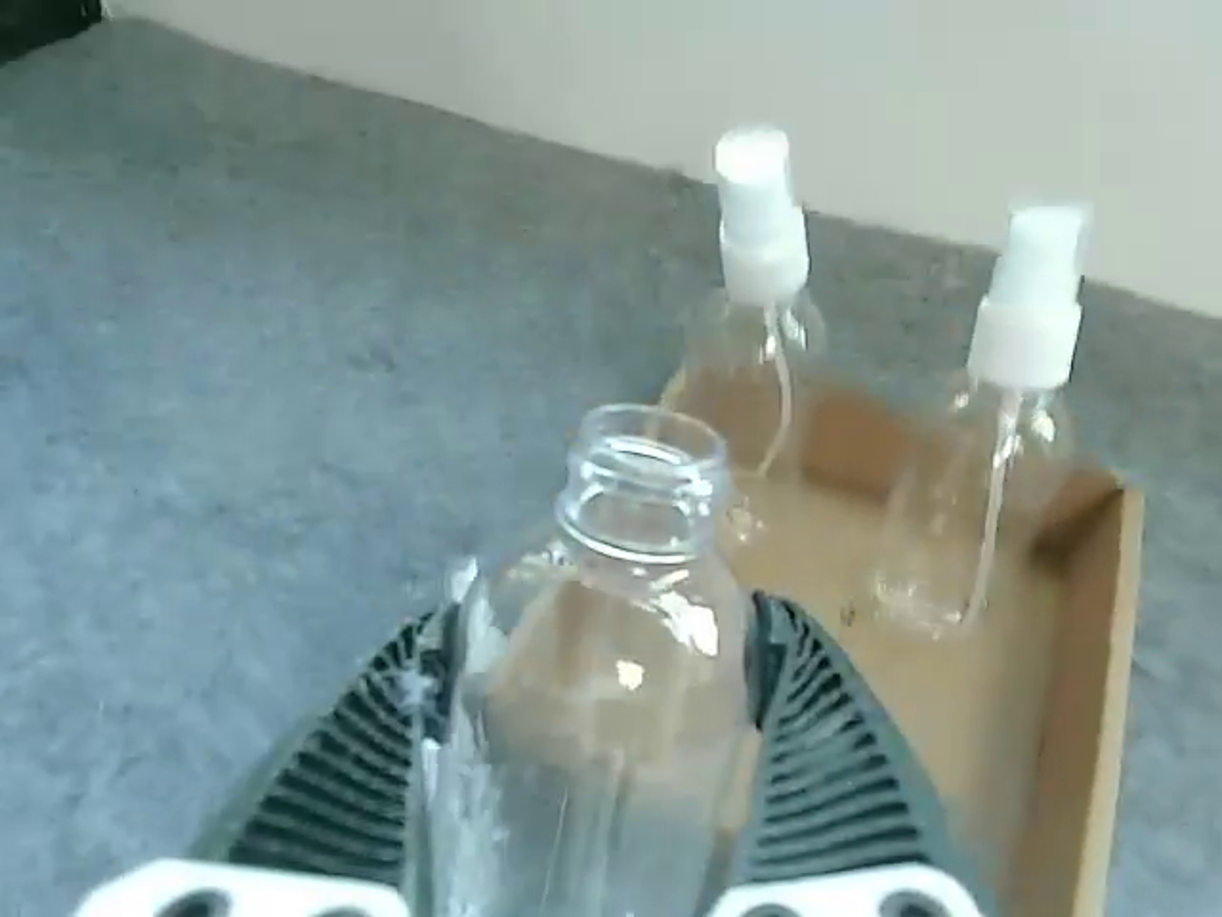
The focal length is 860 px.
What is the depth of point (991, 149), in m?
0.39
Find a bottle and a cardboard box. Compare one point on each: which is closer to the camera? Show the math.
Bottle: pixel (978, 482), depth ≈ 22.9 cm
Cardboard box: pixel (1012, 711), depth ≈ 26.1 cm
Compare the depths: 22.9 < 26.1
Closer: bottle
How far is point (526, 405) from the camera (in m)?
0.35
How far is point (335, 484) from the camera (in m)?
0.33
